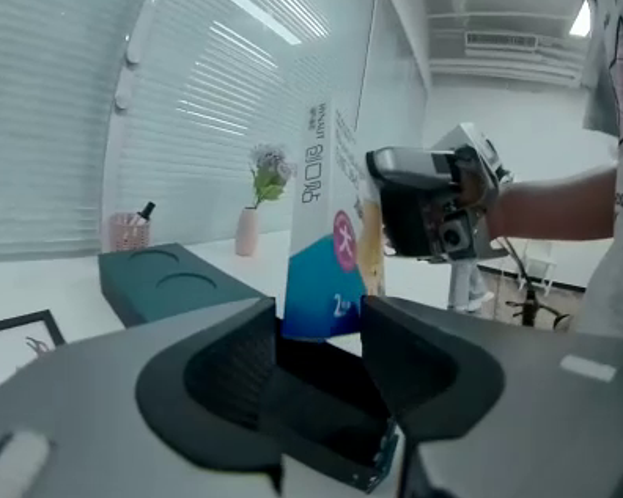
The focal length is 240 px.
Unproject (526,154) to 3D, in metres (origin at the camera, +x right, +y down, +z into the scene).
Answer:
(2.830, -1.057, 2.250)

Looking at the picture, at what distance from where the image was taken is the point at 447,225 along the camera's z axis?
204 mm

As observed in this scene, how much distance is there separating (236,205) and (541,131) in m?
3.786

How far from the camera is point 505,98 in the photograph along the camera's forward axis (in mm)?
2207

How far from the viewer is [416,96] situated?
211.0 centimetres

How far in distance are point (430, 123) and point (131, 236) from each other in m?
3.545

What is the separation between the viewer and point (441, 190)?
0.191 m

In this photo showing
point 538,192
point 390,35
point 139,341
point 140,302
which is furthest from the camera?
point 390,35

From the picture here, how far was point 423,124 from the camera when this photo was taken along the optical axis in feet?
9.147

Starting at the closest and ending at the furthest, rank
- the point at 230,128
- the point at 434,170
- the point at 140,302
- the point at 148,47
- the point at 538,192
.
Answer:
the point at 434,170, the point at 538,192, the point at 140,302, the point at 148,47, the point at 230,128

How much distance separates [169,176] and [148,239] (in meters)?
0.175

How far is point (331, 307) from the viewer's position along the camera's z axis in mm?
100

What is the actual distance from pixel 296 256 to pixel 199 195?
1.920 ft

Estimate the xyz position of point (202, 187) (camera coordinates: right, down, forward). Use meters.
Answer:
(-0.297, -0.154, 0.595)

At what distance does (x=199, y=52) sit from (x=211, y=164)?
0.295 meters

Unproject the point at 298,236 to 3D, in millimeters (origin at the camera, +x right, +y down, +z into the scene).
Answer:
(-6, -6, 114)

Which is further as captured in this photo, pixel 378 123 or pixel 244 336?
pixel 378 123

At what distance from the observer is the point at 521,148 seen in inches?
89.17

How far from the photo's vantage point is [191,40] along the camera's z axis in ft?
1.272

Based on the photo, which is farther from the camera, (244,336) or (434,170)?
(434,170)

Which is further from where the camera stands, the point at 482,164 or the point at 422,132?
the point at 422,132

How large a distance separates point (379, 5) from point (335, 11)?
0.660 metres

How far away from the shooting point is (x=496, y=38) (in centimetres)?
168.8
